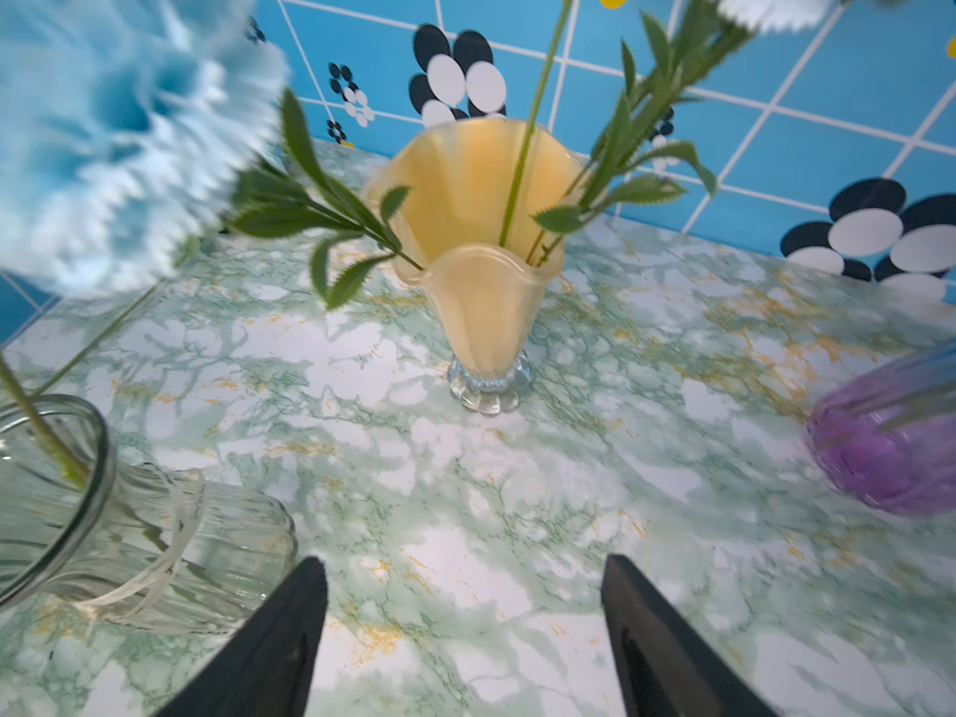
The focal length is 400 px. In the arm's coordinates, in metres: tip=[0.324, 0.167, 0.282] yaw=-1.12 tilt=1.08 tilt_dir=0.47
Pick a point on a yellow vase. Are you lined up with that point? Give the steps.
Yellow vase: pixel (485, 287)
Going straight down, the gripper lands at: (466, 632)
Gap right in the image ≈ 0.014 m
Gap up in the image ≈ 0.151 m
Image right, in the arm's axes = (cos(yaw), sin(yaw)) = (cos(-1.12), sin(-1.12)) = (0.436, -0.900)
Image up, in the arm's axes = (-sin(yaw), cos(yaw)) = (0.900, 0.436)
Move = gap right × image right + gap up × image up = 0.014 × (0.436, -0.900) + 0.151 × (0.900, 0.436) = (0.142, 0.053) m
Goal = tip + move = (0.324, 0.167) + (0.142, 0.053) = (0.466, 0.220) m
Length of the move = √(0.142² + 0.053²) = 0.152 m
Lined up (within 0.02 m)? 0.152 ≥ 0.02, so no
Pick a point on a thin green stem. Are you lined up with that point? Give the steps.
Thin green stem: pixel (517, 175)
Going straight down, the gripper lands at: (466, 632)
Gap right in the image ≈ 0.038 m
Gap up in the image ≈ 0.227 m
Image right, in the arm's axes = (cos(yaw), sin(yaw)) = (cos(-1.12), sin(-1.12)) = (0.436, -0.900)
Image up, in the arm's axes = (-sin(yaw), cos(yaw)) = (0.900, 0.436)
Move = gap right × image right + gap up × image up = 0.038 × (0.436, -0.900) + 0.227 × (0.900, 0.436) = (0.221, 0.065) m
Goal = tip + move = (0.324, 0.167) + (0.221, 0.065) = (0.545, 0.232) m
Length of the move = √(0.221² + 0.065²) = 0.230 m
Lined up (within 0.02 m)? 0.230 ≥ 0.02, so no
